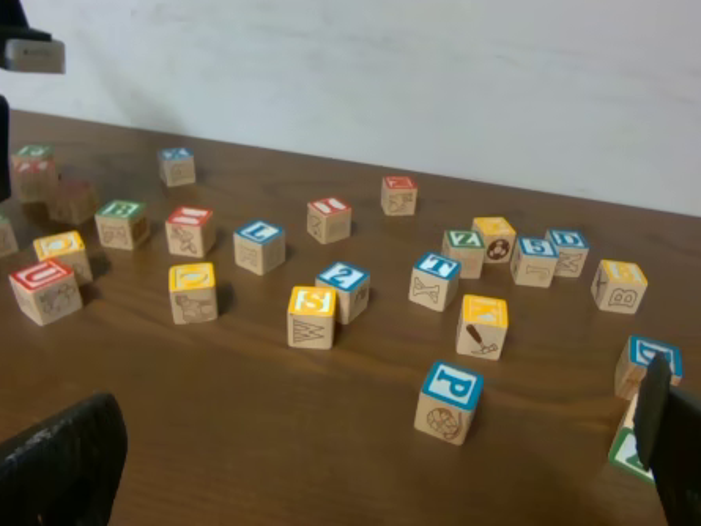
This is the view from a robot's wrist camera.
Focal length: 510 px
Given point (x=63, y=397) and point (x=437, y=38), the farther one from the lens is point (x=437, y=38).
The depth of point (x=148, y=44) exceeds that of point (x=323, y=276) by 0.251 meters.
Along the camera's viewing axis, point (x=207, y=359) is 0.340 meters out.
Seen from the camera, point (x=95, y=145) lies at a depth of 0.627 meters.
